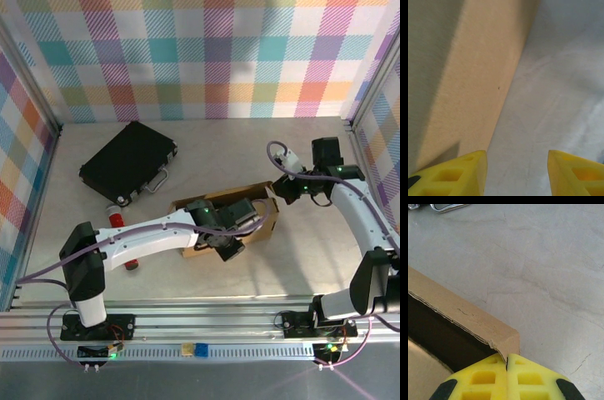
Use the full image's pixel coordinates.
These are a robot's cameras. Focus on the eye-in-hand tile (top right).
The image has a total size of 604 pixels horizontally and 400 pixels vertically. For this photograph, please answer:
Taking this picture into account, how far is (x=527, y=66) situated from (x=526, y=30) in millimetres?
44

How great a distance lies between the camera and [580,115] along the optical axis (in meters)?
0.202

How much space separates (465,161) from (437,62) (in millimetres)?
47

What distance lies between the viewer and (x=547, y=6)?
0.197 metres

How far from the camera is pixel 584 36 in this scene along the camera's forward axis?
7.58 inches

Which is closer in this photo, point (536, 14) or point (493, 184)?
point (536, 14)

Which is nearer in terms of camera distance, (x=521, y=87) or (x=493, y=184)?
(x=521, y=87)

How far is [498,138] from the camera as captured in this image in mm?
226

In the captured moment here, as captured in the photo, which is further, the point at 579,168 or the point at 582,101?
the point at 582,101

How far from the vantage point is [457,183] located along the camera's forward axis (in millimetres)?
60

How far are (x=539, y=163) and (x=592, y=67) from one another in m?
0.144

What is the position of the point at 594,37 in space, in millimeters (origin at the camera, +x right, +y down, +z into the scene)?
(109, -75, 191)

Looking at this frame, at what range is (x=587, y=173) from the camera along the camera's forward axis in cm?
6.9

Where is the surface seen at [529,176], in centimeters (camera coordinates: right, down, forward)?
(3.3, 11.0, 22.3)

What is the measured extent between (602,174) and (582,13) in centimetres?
19.5

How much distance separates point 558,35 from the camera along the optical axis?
198mm

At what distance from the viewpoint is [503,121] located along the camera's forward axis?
0.728 ft
